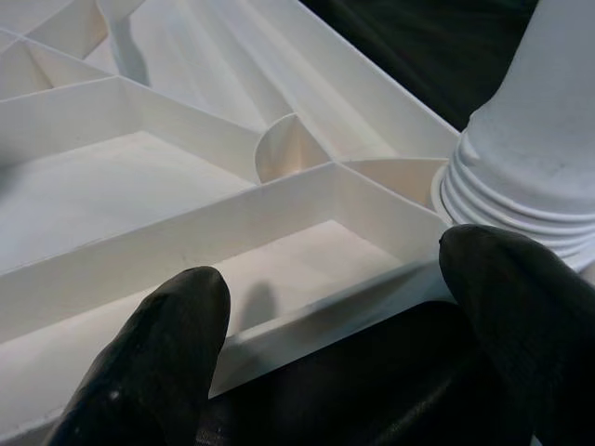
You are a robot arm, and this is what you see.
[request] Need depth of the spot at pixel (347,172) from the camera.
(a) 159 millimetres
(b) 108 millimetres
[reply] (a) 159 millimetres
[request] Need depth of the spot at pixel (351,244) from the camera.
(a) 169 millimetres
(b) 361 millimetres
[reply] (a) 169 millimetres
[request] Need depth of the spot at pixel (281,276) from the camera.
(a) 157 millimetres
(b) 342 millimetres
[reply] (a) 157 millimetres
[request] Need depth of the spot at pixel (358,336) from the camera.
(a) 281 millimetres
(b) 132 millimetres
[reply] (b) 132 millimetres
